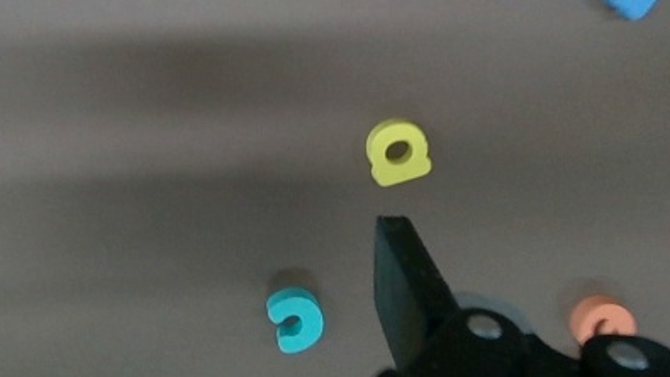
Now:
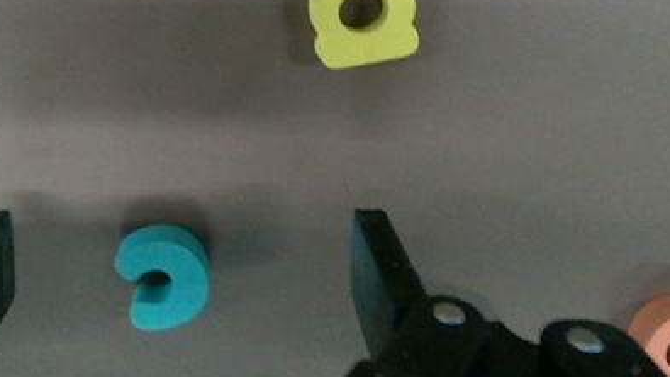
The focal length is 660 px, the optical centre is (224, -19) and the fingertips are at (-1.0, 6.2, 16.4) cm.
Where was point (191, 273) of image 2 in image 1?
[313, 314]
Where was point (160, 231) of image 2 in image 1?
[291, 291]
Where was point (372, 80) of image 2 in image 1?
[406, 190]
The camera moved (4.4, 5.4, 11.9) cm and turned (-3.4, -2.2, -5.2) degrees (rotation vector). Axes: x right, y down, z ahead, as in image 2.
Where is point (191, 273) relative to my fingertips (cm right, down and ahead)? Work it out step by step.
Match in image 1: (313, 314)
Lens distortion: small
With the camera's turn undone = (313, 314) rotated by (3.4, 2.2, 5.2) degrees = (308, 275)
Shift in x = 308 − 191 = 117 px
Pixels from centre = 308 − 224 = 84 px
Depth = (focal length × move right − pixels from centre × move ahead) ÷ shift = (660 × 4.4 − 84 × 11.9) ÷ 117 = (2904 − 999.6) ÷ 117 = 1904.4 ÷ 117 = 16.3 cm
Right of the camera = (x − centre x) × depth ÷ focal length = (191 − 224) × 16.3 ÷ 660 = -0.8 cm
Down from the camera = (y − centre y) × depth ÷ focal length = (273 − (-19)) × 16.3 ÷ 660 = 7.2 cm
From the fingertips = (right, down, depth) − fingertips = (-0.8, 7.2, 16.3) − (-1.0, 6.2, 16.4) = (0.2, 1.0, -0.1) cm
Between the fingers? yes
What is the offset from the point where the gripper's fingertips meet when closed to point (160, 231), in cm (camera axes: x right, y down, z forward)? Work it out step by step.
Match in image 1: (291, 291)
Lens distortion: small
With the camera's turn undone = (291, 291) rotated by (3.4, 2.2, 5.2) degrees = (289, 251)
Shift in x = 289 − 160 = 129 px
Pixels from centre = 289 − 224 = 65 px
Depth = (focal length × move right − pixels from centre × move ahead) ÷ shift = (660 × 4.4 − 65 × 11.9) ÷ 129 = (2904 − 773.5) ÷ 129 = 2130.5 ÷ 129 = 16.5 cm
Right of the camera = (x − centre x) × depth ÷ focal length = (160 − 224) × 16.5 ÷ 660 = -1.6 cm
Down from the camera = (y − centre y) × depth ÷ focal length = (231 − (-19)) × 16.5 ÷ 660 = 6.2 cm
From the fingertips = (right, down, depth) − fingertips = (-1.6, 6.2, 16.5) − (-1.0, 6.2, 16.4) = (-0.6, 0.0, 0.1) cm
Between the fingers? yes
